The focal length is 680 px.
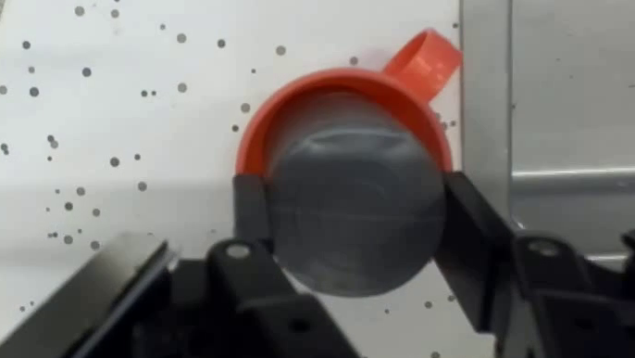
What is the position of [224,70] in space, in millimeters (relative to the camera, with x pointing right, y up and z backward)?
(-30, 35, -215)

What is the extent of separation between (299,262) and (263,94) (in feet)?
0.253

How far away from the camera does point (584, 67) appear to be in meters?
0.282

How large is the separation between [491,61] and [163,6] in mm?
103

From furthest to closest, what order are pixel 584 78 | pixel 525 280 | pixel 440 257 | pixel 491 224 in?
pixel 584 78, pixel 440 257, pixel 491 224, pixel 525 280

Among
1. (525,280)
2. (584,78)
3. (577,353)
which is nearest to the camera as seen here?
(577,353)

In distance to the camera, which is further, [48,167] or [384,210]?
[48,167]

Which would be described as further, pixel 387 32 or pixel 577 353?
pixel 387 32

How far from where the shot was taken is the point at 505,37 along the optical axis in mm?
212

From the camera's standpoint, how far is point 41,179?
21.9cm

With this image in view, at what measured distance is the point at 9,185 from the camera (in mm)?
219

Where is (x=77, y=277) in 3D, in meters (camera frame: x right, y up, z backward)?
(-0.040, -0.016, -0.110)

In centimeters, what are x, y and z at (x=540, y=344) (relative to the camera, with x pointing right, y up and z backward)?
(3.1, -2.3, -10.1)

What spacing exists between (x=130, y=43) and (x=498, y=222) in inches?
5.05

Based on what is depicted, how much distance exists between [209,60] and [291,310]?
12.9 cm

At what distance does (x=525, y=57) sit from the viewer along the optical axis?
279 millimetres

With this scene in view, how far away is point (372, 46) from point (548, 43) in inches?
3.85

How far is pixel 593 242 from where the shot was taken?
0.270m

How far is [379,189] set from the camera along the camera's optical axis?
156 mm

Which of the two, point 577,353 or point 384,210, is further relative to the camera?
point 384,210

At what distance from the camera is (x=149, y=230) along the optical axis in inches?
8.80

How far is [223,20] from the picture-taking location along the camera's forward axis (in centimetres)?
21.2

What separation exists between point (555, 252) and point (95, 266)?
8.5 centimetres
